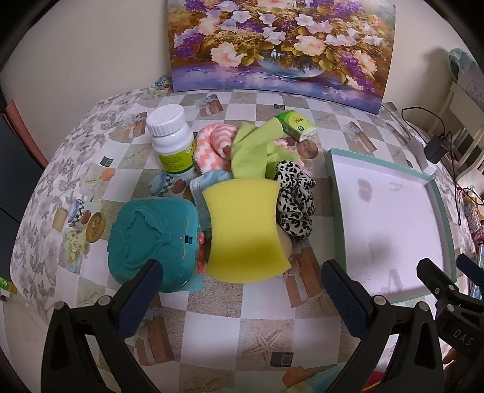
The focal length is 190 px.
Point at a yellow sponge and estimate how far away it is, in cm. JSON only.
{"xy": [246, 250], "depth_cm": 15.8}
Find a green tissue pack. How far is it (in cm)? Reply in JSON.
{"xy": [295, 123], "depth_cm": 29.7}
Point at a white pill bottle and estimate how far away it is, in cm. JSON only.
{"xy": [174, 142], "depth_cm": 21.0}
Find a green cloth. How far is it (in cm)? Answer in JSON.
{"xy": [256, 156], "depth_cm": 23.1}
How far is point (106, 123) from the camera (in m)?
0.375
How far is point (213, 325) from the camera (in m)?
0.174
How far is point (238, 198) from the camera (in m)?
0.172
